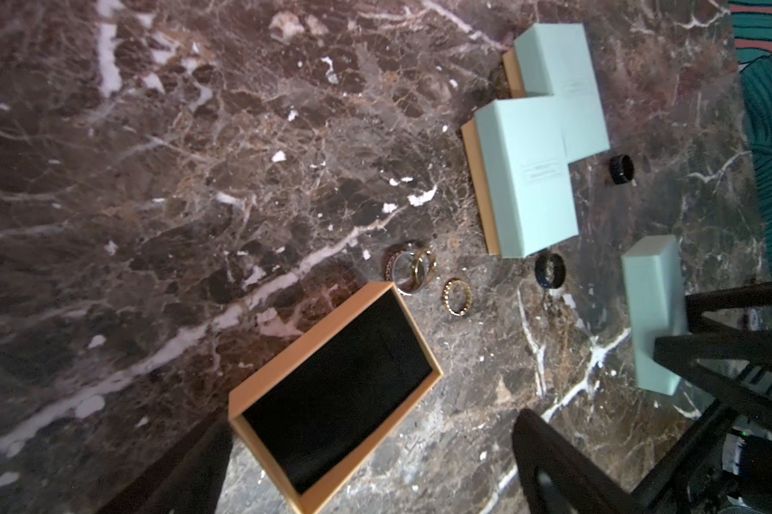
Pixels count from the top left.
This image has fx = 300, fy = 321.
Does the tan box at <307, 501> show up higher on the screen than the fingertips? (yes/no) no
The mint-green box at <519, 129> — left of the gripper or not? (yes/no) no
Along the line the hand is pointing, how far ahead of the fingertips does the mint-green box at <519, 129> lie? 11.0 cm
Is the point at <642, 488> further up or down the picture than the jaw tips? down
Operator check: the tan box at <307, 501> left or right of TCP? left
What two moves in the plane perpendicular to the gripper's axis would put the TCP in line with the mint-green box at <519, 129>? 8.1 cm right, then 7.3 cm up
